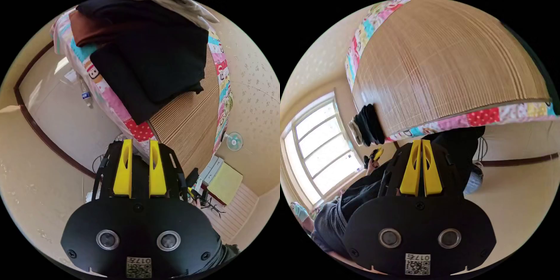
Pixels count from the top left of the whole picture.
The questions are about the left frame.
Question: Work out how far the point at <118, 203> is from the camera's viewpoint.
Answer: Around 47 mm.

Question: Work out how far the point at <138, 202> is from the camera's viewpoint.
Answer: Around 48 mm.

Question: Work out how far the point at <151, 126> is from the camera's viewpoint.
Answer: Around 310 mm.

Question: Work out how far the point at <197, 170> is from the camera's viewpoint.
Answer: Around 933 mm.

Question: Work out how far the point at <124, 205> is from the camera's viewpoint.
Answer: Around 45 mm.

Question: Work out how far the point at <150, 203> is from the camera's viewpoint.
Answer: Around 47 mm.

